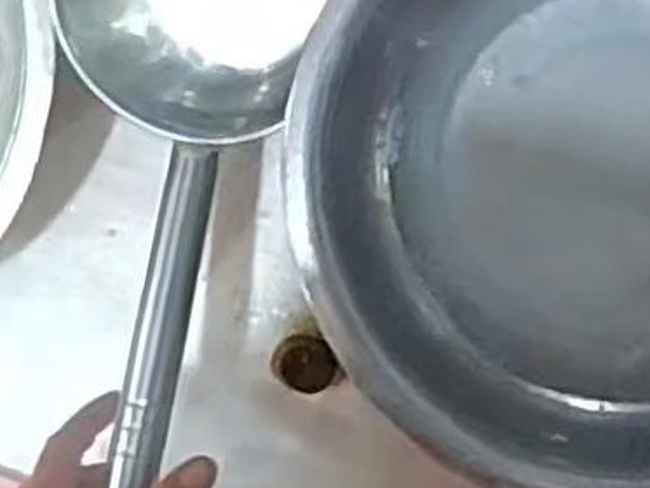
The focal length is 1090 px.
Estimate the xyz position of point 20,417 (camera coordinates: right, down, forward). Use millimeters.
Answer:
(-163, 92, 638)

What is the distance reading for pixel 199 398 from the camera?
0.63m

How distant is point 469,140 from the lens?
0.58 meters

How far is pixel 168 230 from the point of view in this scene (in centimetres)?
54.5

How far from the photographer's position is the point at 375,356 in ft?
1.72

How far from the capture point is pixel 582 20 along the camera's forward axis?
0.56m

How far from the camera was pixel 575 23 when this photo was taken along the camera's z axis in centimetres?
56.6

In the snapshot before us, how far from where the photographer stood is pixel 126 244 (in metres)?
0.64

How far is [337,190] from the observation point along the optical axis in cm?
53.1

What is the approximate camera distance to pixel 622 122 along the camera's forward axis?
57.4 centimetres

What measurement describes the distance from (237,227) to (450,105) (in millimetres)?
136

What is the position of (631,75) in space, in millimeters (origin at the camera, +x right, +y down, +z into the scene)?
(166, -90, 568)

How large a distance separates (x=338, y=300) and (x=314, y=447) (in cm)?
13.0

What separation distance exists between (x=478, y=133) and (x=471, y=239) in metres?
0.06

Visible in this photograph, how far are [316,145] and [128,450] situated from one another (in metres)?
0.16

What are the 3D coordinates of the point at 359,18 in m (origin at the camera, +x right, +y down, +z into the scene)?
(0.016, -0.108, 0.514)

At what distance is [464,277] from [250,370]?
0.13 m
